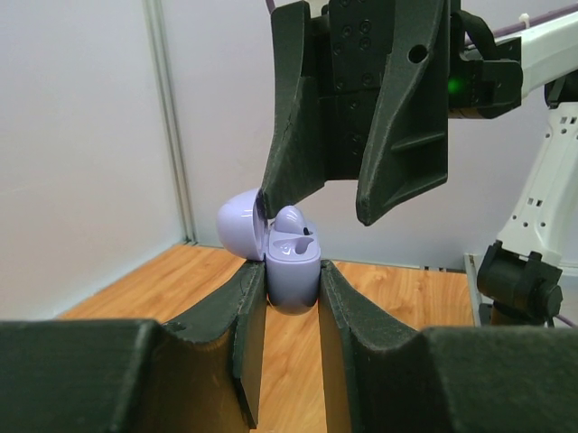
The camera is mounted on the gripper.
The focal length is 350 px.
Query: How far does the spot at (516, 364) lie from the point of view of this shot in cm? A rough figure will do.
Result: 3 centimetres
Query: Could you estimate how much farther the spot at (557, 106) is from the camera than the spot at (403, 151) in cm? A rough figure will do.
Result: 27 centimetres
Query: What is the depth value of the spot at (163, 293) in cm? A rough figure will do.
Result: 71 centimetres
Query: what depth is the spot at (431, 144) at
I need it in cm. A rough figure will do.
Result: 18 centimetres
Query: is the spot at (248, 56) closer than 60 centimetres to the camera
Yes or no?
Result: No
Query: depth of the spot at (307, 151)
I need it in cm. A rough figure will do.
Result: 19 centimetres
